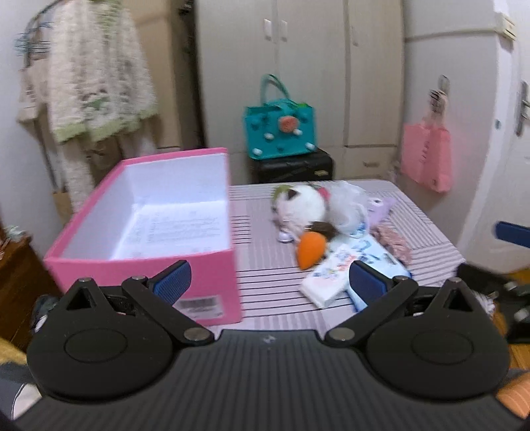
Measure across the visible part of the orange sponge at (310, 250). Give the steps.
True span ≈ 5.1 cm
Edge pixels: (304, 270), (316, 232)
Apparent span = sqrt((316 - 304)^2 + (270 - 232)^2) = 40 px
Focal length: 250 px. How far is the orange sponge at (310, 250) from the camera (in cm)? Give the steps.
Depth = focal length * true span / apparent span = 250 * 5.1 / 40 = 31.9 cm
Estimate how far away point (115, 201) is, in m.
0.352
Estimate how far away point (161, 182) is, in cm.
42.9
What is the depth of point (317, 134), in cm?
115.4
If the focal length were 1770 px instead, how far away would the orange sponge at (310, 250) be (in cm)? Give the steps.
Depth = focal length * true span / apparent span = 1770 * 5.1 / 40 = 225.7 cm
